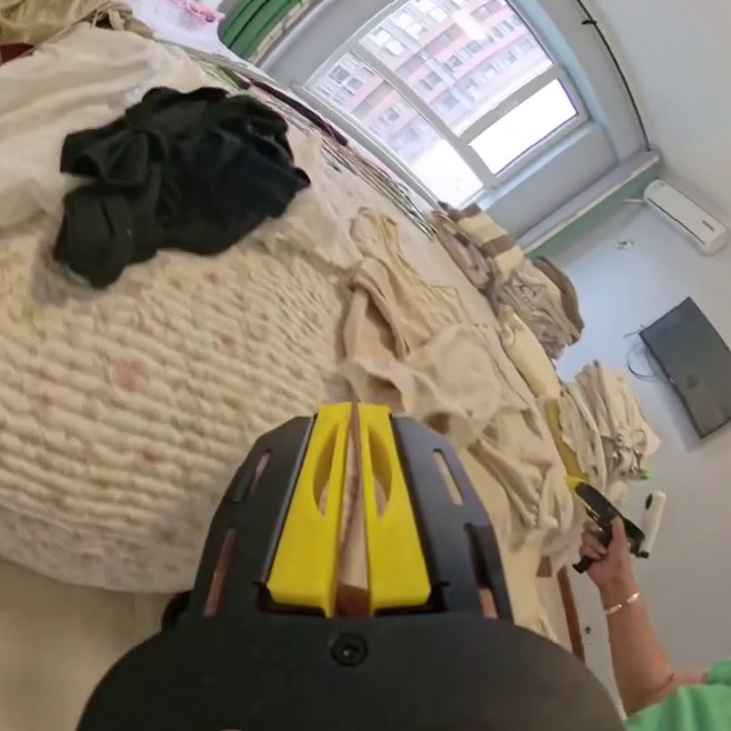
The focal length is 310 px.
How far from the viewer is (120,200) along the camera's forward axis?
12.0 centimetres

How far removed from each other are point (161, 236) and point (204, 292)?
4.3 cm

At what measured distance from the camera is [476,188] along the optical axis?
254.3 centimetres

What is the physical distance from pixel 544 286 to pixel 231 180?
1078 mm

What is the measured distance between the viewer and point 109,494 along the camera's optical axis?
0.109 metres

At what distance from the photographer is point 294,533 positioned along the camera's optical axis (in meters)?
0.068

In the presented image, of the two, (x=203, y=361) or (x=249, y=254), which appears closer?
(x=203, y=361)

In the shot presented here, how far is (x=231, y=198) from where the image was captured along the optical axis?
19.1 centimetres

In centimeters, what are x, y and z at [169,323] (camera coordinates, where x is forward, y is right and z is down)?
(14.5, -10.1, -2.4)

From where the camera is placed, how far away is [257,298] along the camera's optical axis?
20.1cm

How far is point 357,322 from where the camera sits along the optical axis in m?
0.290

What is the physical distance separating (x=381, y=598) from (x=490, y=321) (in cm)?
101.1

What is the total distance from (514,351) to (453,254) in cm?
48.1

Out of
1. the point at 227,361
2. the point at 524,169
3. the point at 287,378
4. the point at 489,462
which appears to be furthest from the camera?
the point at 524,169

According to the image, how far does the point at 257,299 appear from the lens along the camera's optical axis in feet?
0.659

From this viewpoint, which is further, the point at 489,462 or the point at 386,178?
the point at 386,178

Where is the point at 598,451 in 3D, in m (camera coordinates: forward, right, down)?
(0.612, 0.557, 0.188)

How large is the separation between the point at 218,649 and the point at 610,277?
313.4cm

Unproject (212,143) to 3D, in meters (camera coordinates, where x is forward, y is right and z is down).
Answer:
(0.174, -0.103, -0.156)

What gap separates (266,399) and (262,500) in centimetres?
10.3

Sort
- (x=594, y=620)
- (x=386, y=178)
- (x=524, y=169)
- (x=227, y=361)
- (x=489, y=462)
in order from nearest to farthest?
(x=227, y=361) → (x=489, y=462) → (x=386, y=178) → (x=594, y=620) → (x=524, y=169)

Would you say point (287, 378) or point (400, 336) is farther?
point (400, 336)

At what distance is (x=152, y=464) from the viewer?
4.88 inches
